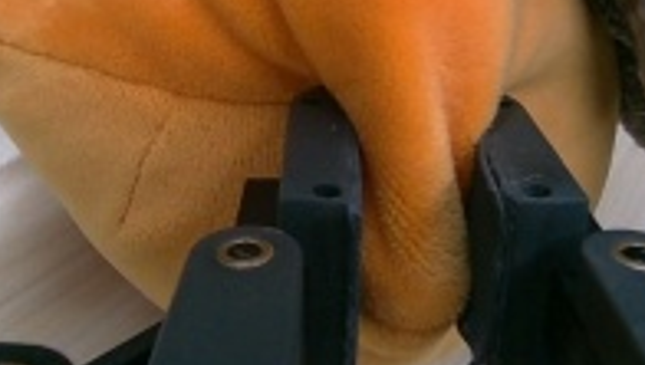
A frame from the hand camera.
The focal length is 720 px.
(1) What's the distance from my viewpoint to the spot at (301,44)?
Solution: ~85 millimetres
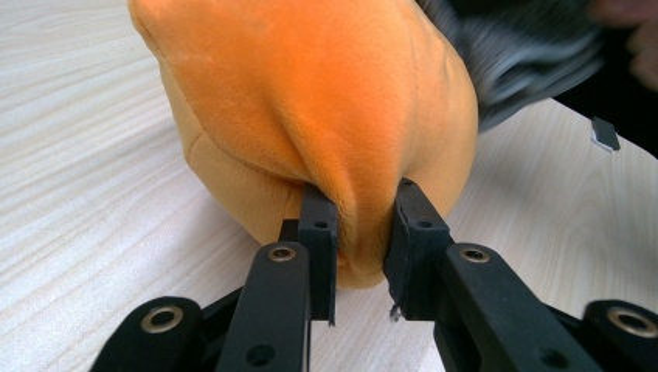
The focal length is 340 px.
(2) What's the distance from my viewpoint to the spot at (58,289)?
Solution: ~130 millimetres
